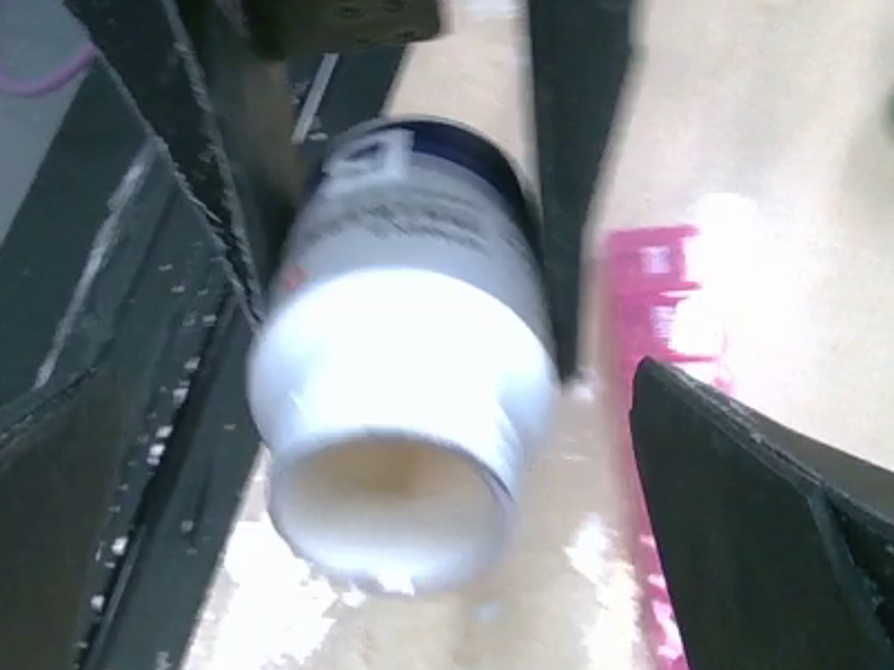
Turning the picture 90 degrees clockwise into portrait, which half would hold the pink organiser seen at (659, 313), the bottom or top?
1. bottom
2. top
1
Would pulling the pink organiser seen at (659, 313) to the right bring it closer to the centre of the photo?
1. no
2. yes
1
